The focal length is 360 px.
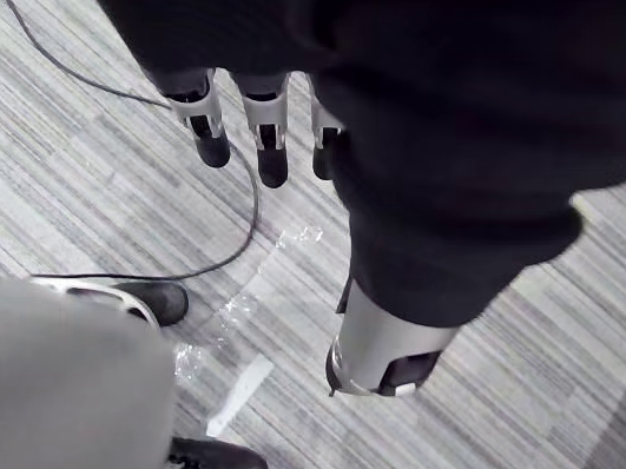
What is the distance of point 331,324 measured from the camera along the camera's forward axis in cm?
62.0

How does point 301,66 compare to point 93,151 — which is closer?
point 301,66

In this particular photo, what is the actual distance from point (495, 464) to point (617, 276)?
441mm

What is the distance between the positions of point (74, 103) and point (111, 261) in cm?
29.1

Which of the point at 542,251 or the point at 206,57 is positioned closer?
the point at 542,251

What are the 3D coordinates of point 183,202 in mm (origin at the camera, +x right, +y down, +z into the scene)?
(-227, -57, 621)

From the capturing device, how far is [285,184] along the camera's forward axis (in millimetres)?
646

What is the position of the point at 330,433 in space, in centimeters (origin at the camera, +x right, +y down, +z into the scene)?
(2.9, 32.9, 59.5)

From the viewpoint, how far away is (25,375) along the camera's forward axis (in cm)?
17.8

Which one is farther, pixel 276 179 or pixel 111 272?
pixel 111 272

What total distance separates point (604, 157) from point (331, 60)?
0.045 m

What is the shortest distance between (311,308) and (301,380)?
11.9cm

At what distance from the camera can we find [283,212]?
63.8cm

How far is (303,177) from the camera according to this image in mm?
652

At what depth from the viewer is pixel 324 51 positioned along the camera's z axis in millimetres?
62

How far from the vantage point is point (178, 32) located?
2.95 inches

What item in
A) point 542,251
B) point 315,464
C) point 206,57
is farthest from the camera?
point 315,464

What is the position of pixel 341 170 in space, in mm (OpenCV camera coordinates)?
(6, -13, 74)

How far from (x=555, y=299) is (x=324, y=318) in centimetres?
45.2

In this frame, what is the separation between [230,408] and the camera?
580 mm

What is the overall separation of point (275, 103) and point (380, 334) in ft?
0.363

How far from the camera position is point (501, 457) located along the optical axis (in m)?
0.627

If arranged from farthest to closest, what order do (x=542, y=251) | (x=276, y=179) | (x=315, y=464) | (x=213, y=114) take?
(x=315, y=464), (x=276, y=179), (x=213, y=114), (x=542, y=251)
